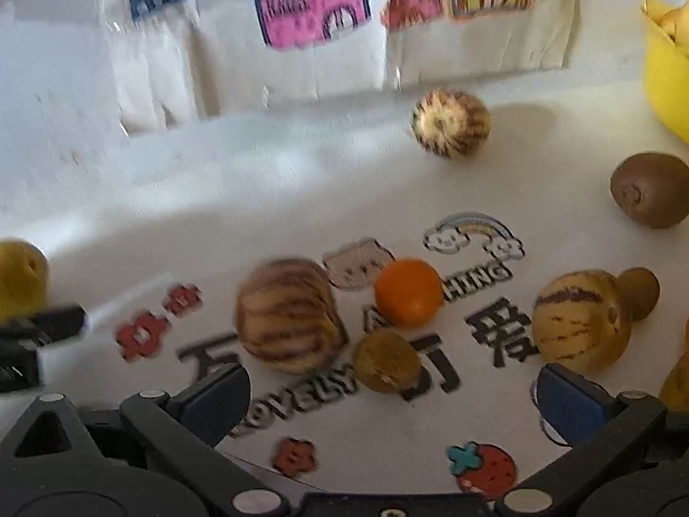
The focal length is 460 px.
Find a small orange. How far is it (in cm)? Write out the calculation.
Pixel: (406, 287)
Edge pixels: (409, 259), (409, 328)
Size in pixels = 328 - 259 = 69 px
Physical size: about 3.3 cm
Distance = focal length * physical size / size in pixels = 460 * 3.3 / 69 = 22.0 cm
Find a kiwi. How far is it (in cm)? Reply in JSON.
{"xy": [654, 187], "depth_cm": 25.4}
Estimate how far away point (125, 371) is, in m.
0.20
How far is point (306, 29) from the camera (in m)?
0.28
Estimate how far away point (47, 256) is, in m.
0.25
